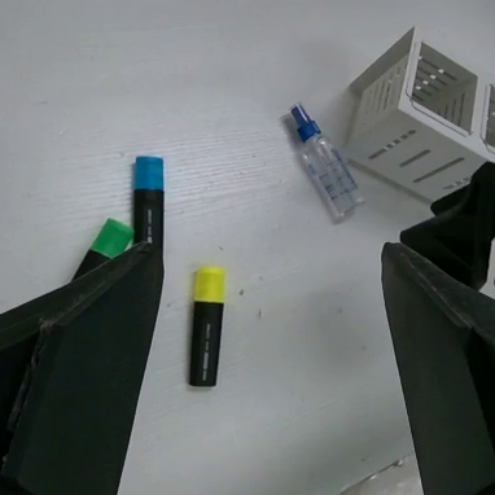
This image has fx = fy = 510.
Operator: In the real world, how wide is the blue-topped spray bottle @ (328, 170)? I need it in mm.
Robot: I'd estimate 40 millimetres.
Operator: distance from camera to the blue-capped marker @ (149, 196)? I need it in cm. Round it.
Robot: 46 centimetres or so.
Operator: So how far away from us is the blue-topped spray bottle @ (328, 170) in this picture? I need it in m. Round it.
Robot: It's roughly 0.56 metres from the lens.
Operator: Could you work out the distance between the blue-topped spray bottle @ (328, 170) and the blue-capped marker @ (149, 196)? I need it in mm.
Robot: They're about 203 millimetres apart.
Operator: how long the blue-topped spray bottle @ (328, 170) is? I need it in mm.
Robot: 132 millimetres end to end.
